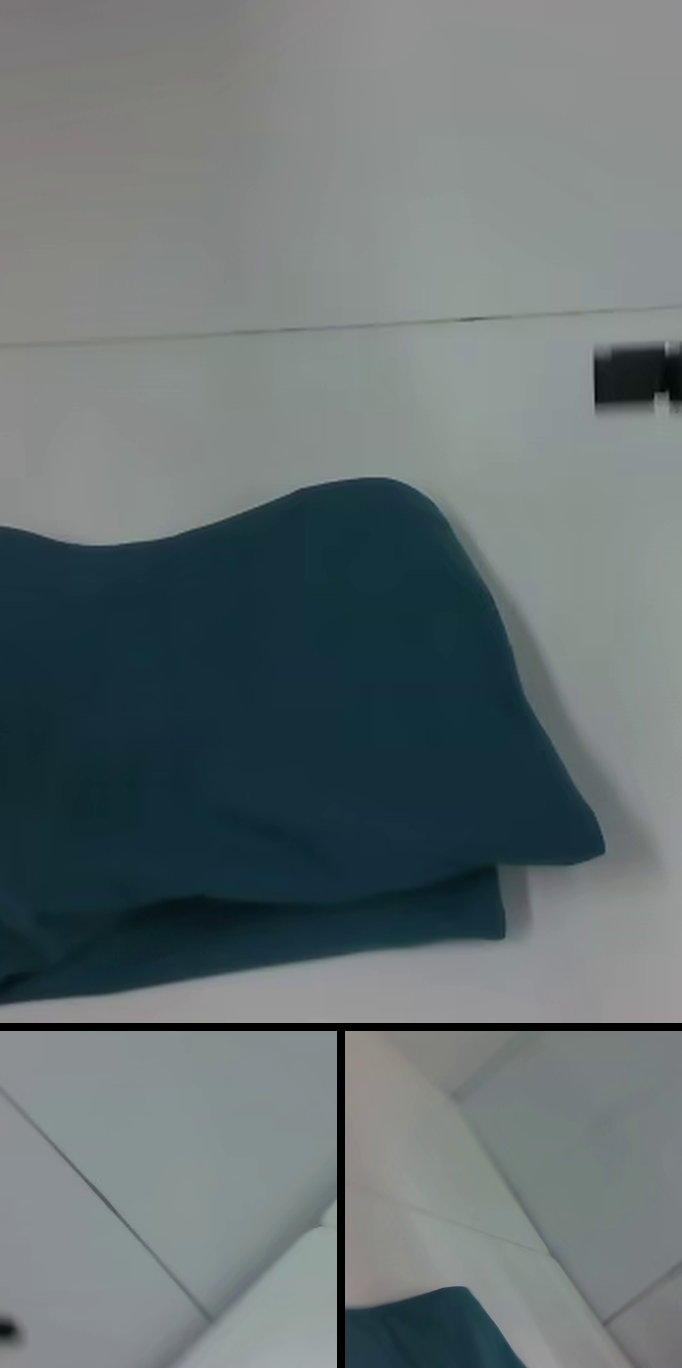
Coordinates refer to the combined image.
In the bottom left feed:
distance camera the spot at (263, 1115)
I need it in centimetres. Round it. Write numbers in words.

ninety-three centimetres

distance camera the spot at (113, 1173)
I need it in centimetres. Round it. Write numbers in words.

eighty-eight centimetres

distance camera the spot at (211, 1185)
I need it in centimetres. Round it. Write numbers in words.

ninety-two centimetres

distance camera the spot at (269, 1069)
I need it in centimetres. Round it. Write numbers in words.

ninety-three centimetres

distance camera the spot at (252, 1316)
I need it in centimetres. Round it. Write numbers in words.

eighty-seven centimetres

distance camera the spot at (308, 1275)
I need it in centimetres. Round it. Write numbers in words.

eighty-five centimetres

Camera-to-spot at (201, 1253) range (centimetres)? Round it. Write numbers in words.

ninety-two centimetres

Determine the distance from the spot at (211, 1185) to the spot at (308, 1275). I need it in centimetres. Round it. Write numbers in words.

sixteen centimetres

